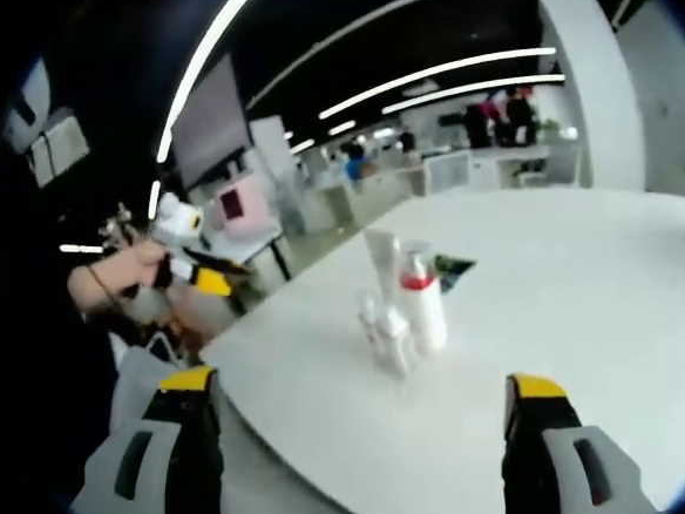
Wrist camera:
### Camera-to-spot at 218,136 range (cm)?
Measured from the camera, the spot at 218,136 is 66.9 cm away.

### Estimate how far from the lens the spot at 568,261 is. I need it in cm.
The depth of the spot at 568,261 is 35.4 cm.

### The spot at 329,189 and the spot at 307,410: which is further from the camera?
Seen from the camera, of the spot at 329,189 and the spot at 307,410 the further one is the spot at 329,189.

